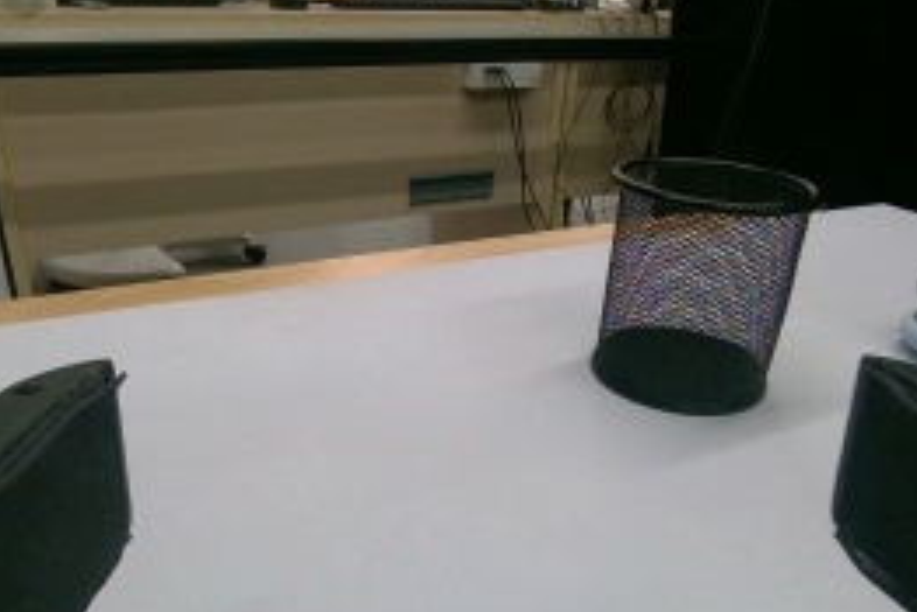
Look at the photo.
Prompt: Please work out how wide the cup seen at 712,215 is. Use a full sentence.
Response: The breadth of the cup seen at 712,215 is about 7.5 centimetres.

